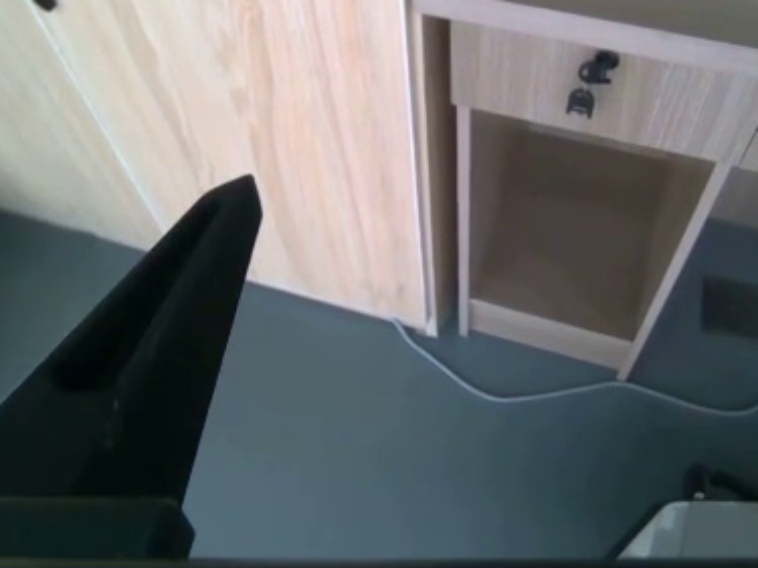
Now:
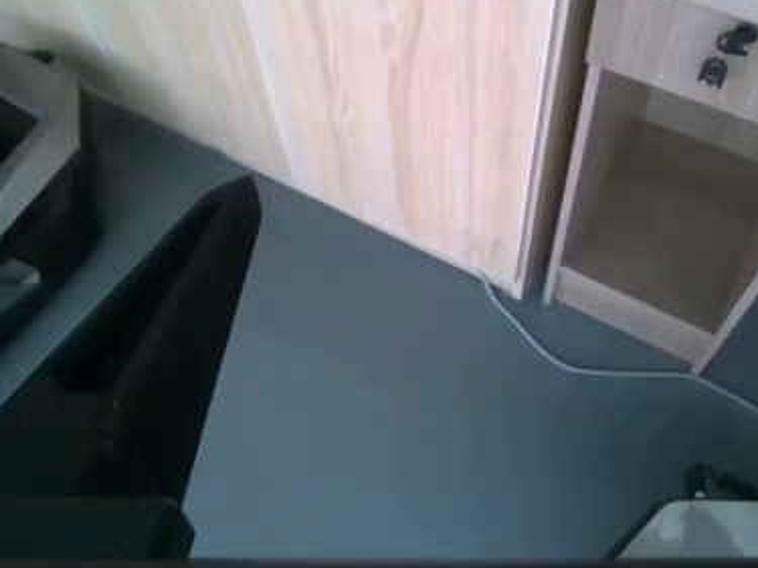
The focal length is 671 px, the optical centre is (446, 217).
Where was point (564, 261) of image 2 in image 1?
[474, 294]
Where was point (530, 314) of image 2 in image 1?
[449, 350]
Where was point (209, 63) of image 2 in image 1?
[54, 149]
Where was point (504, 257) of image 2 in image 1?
[411, 300]
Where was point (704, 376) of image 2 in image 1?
[631, 381]
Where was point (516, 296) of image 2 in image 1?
[431, 333]
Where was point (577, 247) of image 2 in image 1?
[483, 279]
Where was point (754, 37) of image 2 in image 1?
[615, 63]
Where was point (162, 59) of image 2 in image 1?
[1, 149]
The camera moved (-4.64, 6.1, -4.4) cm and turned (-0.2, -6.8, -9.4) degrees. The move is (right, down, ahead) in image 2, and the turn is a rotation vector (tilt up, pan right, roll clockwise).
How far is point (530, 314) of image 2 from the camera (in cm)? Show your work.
Same point in image 1: (449, 350)
Lens distortion: small
Corrected for the turn = (449, 350) rotated by (0.2, 6.8, 9.4) degrees = (507, 354)
Parallax in y = 354 - 314 = 40 px
Pixels from centre = 354 - 217 = 137 px
Depth = (focal length × move down - pixels from centre × move ahead) / parallax = (671 × 6.1 - 137 × (-4.4)) / 40 = (4093.1 - (-602.8)) / 40 = 4695.9 / 40 = 117.4 cm
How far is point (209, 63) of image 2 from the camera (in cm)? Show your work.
Same point in image 1: (54, 149)
Lens distortion: small
Corrected for the turn = (54, 149) rotated by (0.2, 6.8, 9.4) degrees = (169, 97)
Parallax in x = 169 - 209 = -40 px
Pixels from centre = 169 - 446 = -277 px
Depth = (focal length × move right - pixels from centre × move ahead) / parallax = (671 × (-4.64) - (-277) × (-4.4)) / (-40) = (-3113.44 - 1218.8) / (-40) = -4332.24 / (-40) = 108.3 cm
